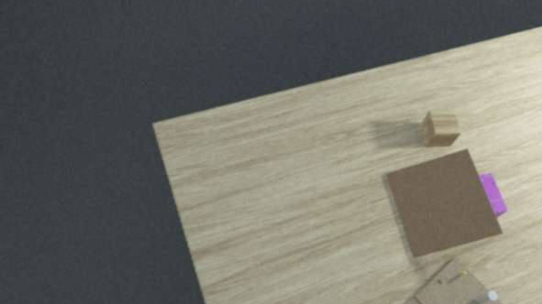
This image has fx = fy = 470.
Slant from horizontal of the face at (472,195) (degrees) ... 25
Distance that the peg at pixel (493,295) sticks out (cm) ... 4.2
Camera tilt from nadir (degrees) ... 28
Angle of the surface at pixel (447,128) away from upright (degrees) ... 89
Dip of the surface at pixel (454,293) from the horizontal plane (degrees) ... 0
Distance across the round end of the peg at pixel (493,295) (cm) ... 1.2
